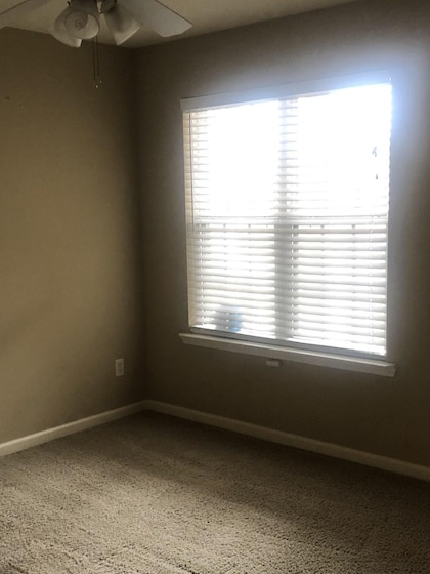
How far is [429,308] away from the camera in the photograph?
11.1 feet

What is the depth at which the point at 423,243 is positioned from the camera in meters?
3.36

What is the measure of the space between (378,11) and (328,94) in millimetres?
465

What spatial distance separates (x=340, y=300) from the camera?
3.69 m

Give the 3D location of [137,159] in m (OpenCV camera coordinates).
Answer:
(-0.52, -0.86, 4.56)

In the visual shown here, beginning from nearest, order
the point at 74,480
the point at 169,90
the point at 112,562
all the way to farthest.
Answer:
the point at 112,562 → the point at 74,480 → the point at 169,90

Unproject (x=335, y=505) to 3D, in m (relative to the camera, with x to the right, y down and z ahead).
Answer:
(0.57, 1.03, 3.18)

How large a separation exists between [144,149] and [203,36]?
0.82 metres

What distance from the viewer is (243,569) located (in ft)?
8.73

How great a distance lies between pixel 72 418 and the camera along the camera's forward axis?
168 inches

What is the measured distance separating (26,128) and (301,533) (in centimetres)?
266

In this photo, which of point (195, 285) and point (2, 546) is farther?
point (195, 285)

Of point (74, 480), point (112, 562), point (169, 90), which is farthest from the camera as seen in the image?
point (169, 90)

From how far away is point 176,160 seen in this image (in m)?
4.34

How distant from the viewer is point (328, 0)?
3420 millimetres

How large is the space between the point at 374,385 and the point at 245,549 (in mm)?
1208

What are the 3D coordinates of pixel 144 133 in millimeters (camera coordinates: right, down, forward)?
(-468, -1019, 4491)

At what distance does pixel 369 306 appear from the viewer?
11.8 feet

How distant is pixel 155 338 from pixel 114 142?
1344mm

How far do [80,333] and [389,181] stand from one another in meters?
2.11

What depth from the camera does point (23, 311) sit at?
3.97 metres

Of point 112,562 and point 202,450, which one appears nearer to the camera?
point 112,562
